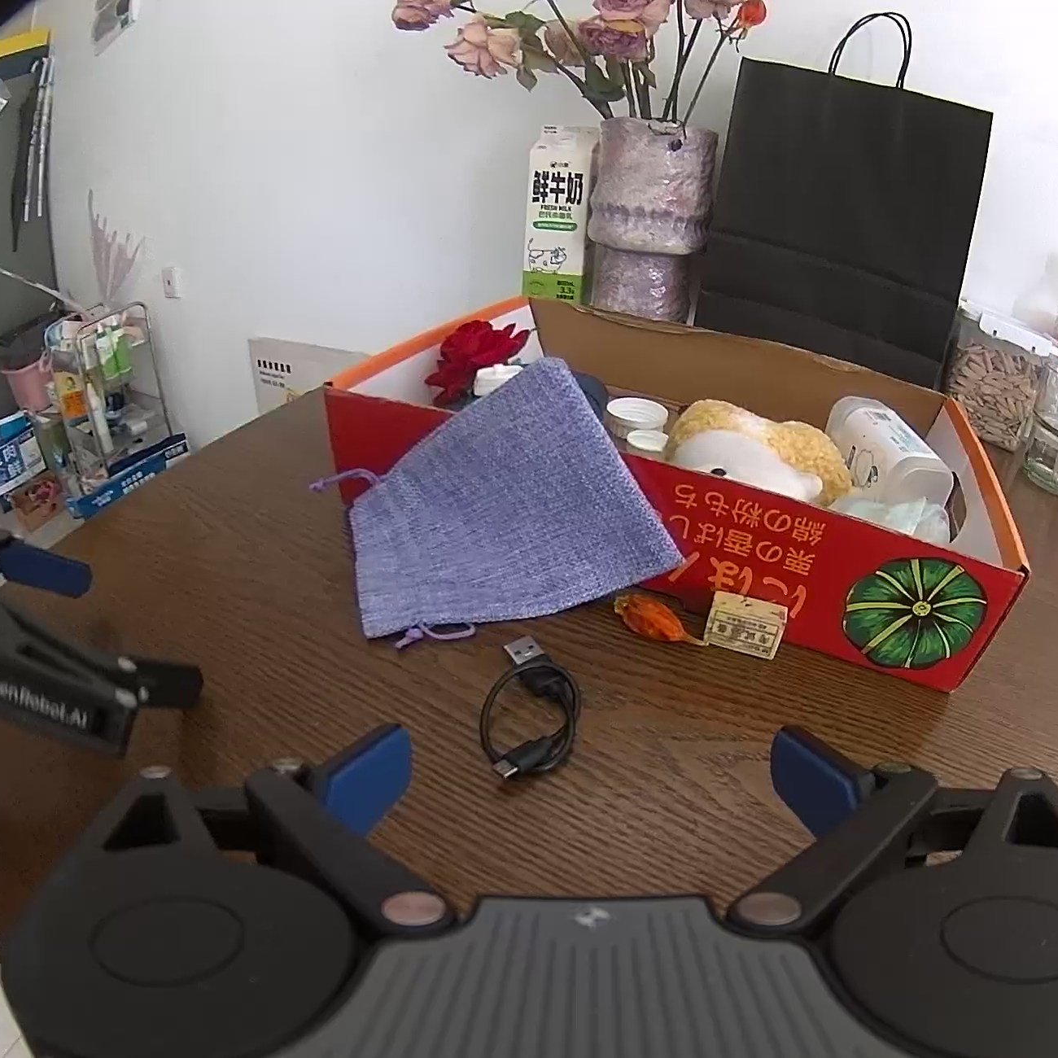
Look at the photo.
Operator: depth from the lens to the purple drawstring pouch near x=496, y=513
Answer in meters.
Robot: 0.259 m
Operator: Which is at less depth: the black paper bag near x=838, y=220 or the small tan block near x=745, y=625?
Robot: the small tan block
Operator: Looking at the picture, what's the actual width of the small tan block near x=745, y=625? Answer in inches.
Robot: 1.3 in
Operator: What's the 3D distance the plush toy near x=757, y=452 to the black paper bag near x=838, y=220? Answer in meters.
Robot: 0.390 m
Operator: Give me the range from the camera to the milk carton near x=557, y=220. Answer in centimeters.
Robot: 59.8 cm
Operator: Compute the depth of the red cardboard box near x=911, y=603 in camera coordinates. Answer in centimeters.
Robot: 21.9 cm
